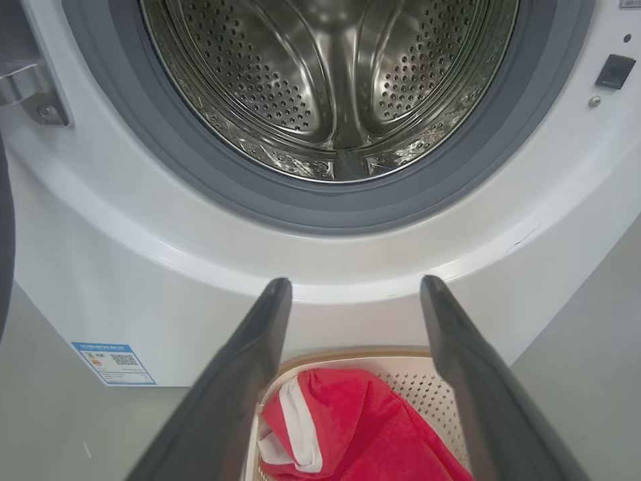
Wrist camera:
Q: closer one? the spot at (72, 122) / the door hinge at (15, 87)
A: door hinge at (15, 87)
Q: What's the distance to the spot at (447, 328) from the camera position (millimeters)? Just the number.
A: 78
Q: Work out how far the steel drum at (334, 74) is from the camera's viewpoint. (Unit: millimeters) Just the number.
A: 568
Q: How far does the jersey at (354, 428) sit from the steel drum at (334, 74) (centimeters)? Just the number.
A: 54.3
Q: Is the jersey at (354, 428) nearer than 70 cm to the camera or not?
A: yes
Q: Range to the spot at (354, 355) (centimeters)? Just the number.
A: 41.0
